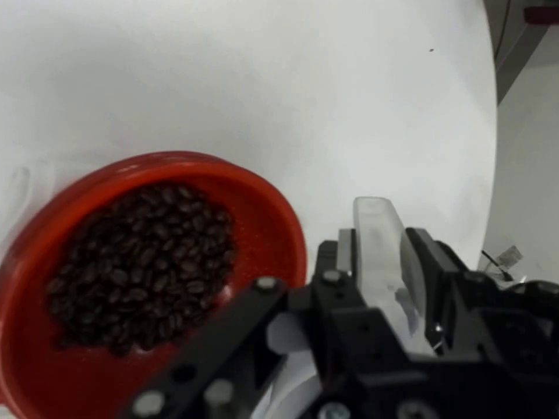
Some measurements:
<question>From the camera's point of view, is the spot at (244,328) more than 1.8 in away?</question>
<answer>yes</answer>
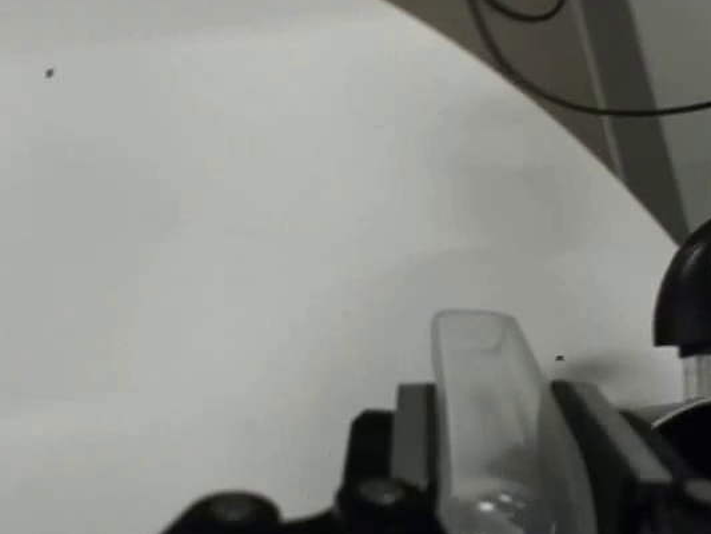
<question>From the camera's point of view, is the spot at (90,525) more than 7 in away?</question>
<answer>yes</answer>
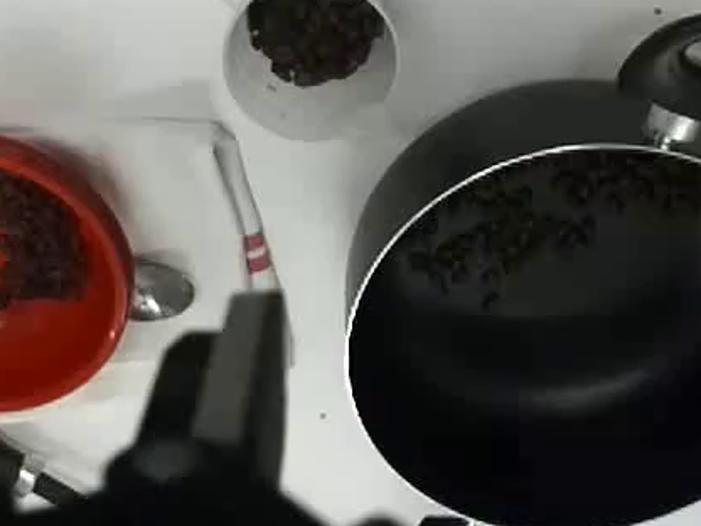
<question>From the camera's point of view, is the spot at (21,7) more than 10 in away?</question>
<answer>yes</answer>
